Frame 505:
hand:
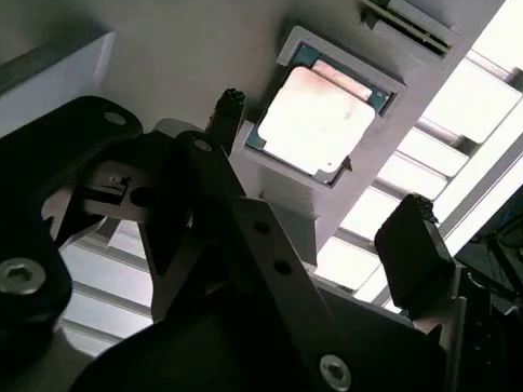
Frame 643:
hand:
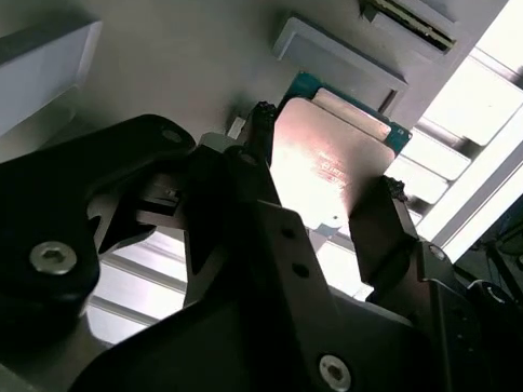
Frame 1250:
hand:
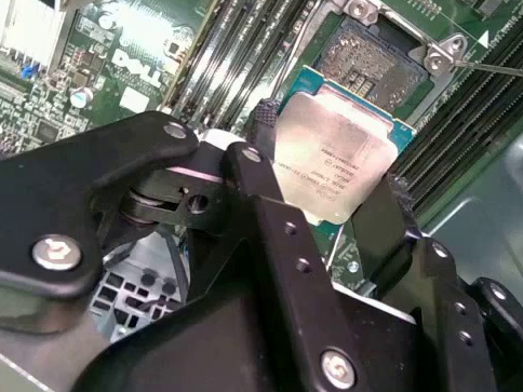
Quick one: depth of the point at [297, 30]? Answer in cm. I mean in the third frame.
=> 20.4 cm from the camera.
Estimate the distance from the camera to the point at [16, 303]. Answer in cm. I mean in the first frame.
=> Maybe 5.9 cm.
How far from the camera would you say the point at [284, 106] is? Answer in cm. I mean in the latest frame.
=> Its depth is about 14.3 cm.
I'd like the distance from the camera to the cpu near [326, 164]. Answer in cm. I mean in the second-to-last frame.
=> Around 14.7 cm.
